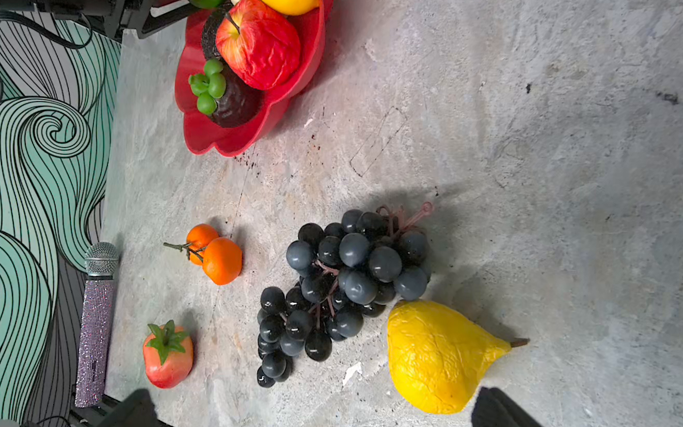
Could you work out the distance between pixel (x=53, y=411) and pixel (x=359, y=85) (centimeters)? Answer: 77.7 cm
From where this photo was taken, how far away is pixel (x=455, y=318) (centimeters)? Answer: 18.7 cm
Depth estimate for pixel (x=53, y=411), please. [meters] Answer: 0.609 m
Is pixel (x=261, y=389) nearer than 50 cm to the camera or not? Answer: yes
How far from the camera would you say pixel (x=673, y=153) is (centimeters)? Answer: 16.9 cm
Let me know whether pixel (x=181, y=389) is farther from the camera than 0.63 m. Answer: no
